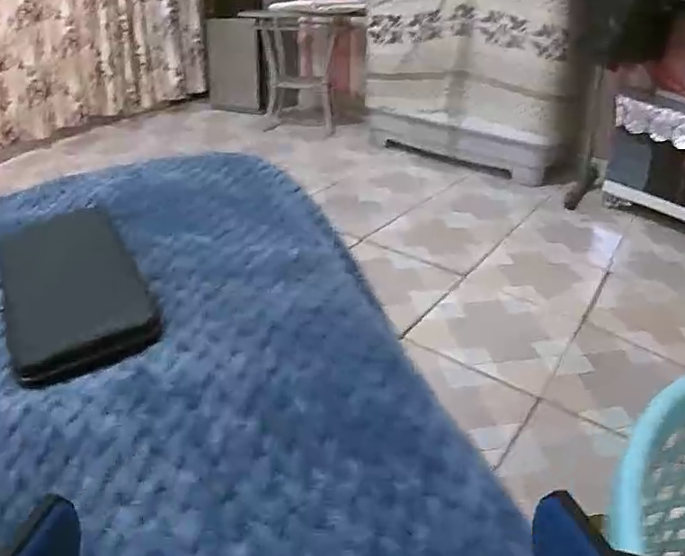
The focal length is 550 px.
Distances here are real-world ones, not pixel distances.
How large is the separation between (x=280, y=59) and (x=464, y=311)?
1874 mm

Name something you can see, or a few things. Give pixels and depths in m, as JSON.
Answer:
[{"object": "tiled floor", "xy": [527, 302], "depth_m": 1.252}]

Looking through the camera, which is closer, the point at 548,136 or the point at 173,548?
the point at 173,548

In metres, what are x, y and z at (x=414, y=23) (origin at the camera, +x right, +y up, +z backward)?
(0.278, 0.949, -1.897)

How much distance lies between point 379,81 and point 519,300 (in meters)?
1.206

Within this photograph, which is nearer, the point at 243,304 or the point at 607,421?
the point at 243,304

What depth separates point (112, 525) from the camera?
0.170 m

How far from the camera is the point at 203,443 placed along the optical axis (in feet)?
0.669

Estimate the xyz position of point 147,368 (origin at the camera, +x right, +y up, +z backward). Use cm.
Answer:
(-8.9, -4.1, -23.9)

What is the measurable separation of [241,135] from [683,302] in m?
1.891

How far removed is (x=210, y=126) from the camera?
100.50 inches

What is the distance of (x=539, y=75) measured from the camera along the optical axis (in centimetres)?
172.8

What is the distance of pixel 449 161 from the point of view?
2128 mm

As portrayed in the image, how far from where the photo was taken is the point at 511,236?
61.40 inches

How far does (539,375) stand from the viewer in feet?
3.362

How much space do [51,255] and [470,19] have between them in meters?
1.827

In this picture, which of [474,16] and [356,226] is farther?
[474,16]

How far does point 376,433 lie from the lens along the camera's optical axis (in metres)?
0.215
